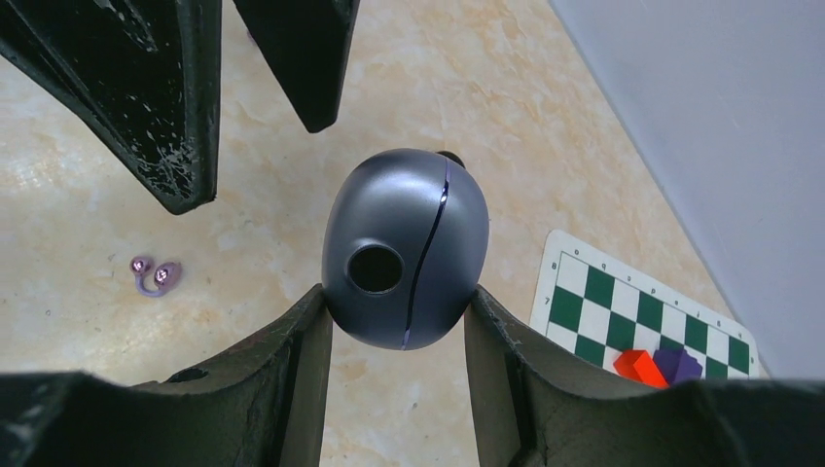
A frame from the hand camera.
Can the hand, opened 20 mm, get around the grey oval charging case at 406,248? no
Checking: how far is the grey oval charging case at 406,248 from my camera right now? 113 mm
